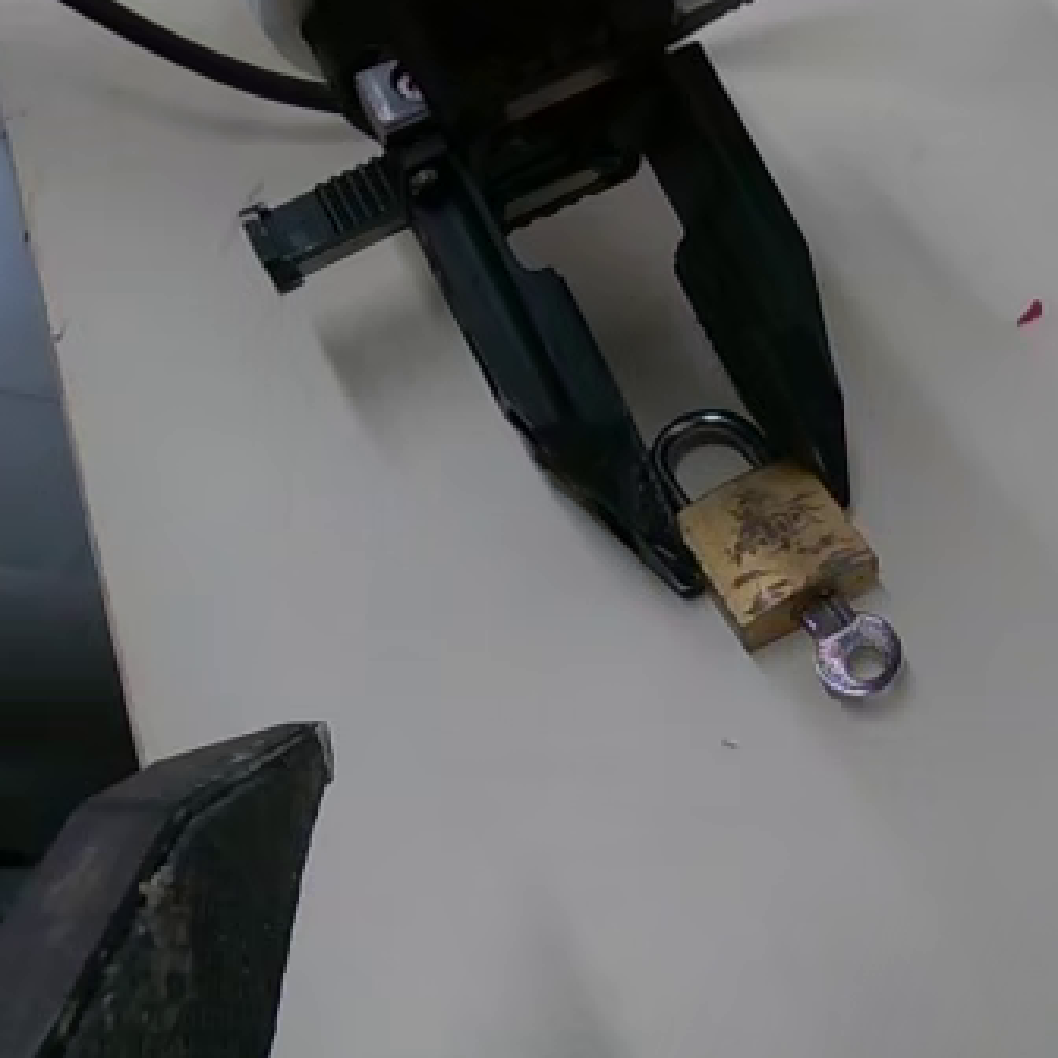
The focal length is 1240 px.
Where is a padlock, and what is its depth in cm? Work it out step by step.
Position in the image: (785, 565)
Edge pixels: (713, 597), (845, 513)
Size in the image = √((845 - 713)² + (597 - 513)²) = 156 px
Physical size ≈ 2.6 cm
Depth = focal length × physical size / size in the image = 1240 × 2.6 / 156 = 20.7 cm
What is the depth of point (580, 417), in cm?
19.3
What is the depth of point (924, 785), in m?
0.182
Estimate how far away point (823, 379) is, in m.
0.201
